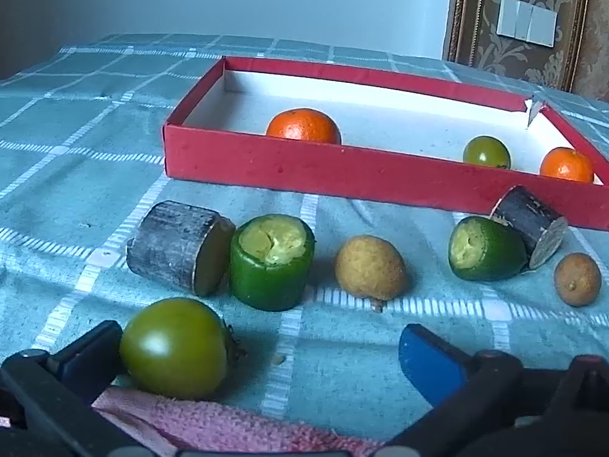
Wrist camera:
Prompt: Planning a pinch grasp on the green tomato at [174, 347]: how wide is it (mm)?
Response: Approximately 34 millimetres

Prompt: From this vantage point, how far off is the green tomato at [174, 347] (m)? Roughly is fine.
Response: Approximately 0.13 metres

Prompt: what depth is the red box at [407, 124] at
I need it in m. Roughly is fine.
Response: Approximately 0.37 metres

